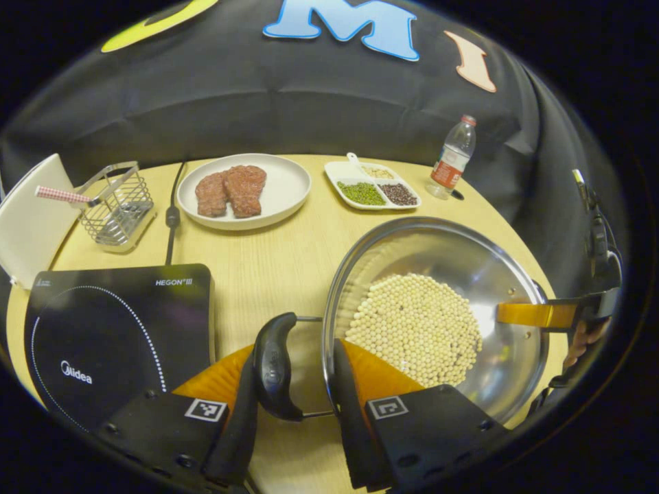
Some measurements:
Q: Please tell me the depth of the pot near <438, 302> as seen from the camera. Use a full sentence.
A: From where the picture was taken, the pot near <438, 302> is about 0.227 m away.
Q: What distance is the induction cooktop near <119, 329> from the camera at? Use a full sentence.
A: The camera sees the induction cooktop near <119, 329> at a depth of 0.095 m.
Q: Compare point <231, 108> with point <380, 138>: which one is closer to the camera? Use a full sentence.
A: Of point <231, 108> and point <380, 138>, the one in front from the camera's view is point <231, 108>.
Q: Would you say point <324, 293> lies more than 0.1 m from where the camera is? Answer yes or no.
A: Yes.
Q: Where along the depth axis is point <188, 184>, counting from the camera? Tell me briefly.
A: Measured from the camera, point <188, 184> is 0.284 m away.
Q: How far apart, point to point, are the induction cooktop near <119, 329> and the pot near <438, 302>? Use a full sentence.
A: The real-world distance between the induction cooktop near <119, 329> and the pot near <438, 302> is approximately 0.313 m.
Q: How long would a straight line from point <324, 293> to point <188, 184> be? Use a full sentence.
A: In the real scene, point <324, 293> and point <188, 184> are separated by 0.281 m, point to point.
Q: What depth does the camera see point <234, 297> at? Tell me briefly.
A: The distance between the lens and point <234, 297> is 0.201 m.
